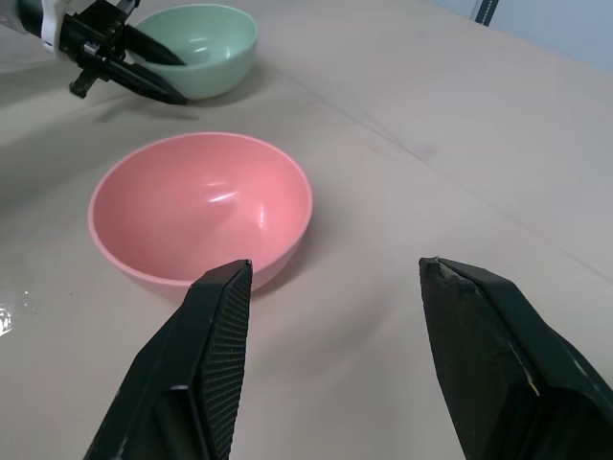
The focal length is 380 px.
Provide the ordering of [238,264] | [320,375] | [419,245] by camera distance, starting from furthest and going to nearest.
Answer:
1. [419,245]
2. [320,375]
3. [238,264]

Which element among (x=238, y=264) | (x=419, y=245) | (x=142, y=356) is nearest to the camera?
(x=142, y=356)

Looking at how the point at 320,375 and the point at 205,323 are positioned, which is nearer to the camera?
the point at 205,323

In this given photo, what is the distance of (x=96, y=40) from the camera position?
0.319 m

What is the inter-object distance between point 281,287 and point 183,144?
123 millimetres

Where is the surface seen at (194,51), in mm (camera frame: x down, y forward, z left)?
(-202, 424, 120)

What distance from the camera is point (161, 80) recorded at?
0.346 meters

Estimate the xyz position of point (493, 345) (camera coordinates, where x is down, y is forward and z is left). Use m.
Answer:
(0.020, 0.064, -0.033)

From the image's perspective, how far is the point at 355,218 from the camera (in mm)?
293

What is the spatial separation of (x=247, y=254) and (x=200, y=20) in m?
0.308

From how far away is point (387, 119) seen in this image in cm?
39.0

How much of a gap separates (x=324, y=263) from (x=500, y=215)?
15.9cm

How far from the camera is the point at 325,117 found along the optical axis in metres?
0.382

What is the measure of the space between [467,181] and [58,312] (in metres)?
0.328

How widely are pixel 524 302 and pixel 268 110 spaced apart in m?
0.347

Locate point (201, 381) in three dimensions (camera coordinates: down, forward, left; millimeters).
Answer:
(24, 60, 16)

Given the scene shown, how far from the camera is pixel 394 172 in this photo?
0.337m

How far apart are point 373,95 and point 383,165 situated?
0.389 ft

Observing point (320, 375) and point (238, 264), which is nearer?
point (238, 264)

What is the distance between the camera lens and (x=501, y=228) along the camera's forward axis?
0.976 ft

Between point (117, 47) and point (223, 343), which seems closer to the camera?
point (223, 343)

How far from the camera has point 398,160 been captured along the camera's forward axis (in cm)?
34.7

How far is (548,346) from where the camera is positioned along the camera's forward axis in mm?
60
